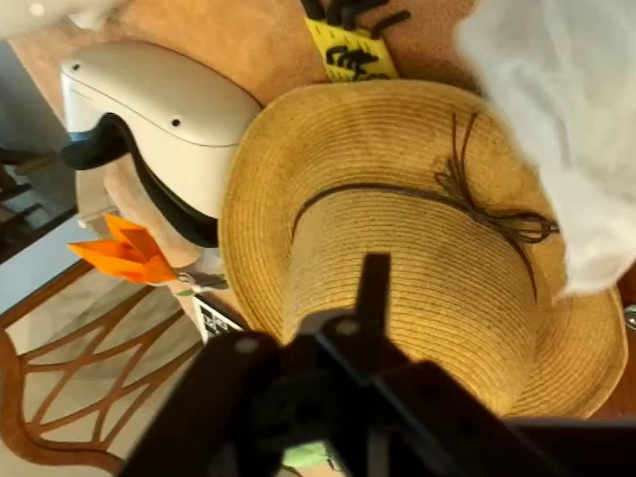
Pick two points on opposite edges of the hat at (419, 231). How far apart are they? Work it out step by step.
Physical size ~ 28.3 cm
Opposite edges: (230, 168), (619, 298)
Apparent size = sqrt((619 - 230)**2 + (298 - 168)**2) = 410 px
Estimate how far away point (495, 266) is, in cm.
37.7
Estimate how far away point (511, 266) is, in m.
0.389
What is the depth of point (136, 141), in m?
0.437
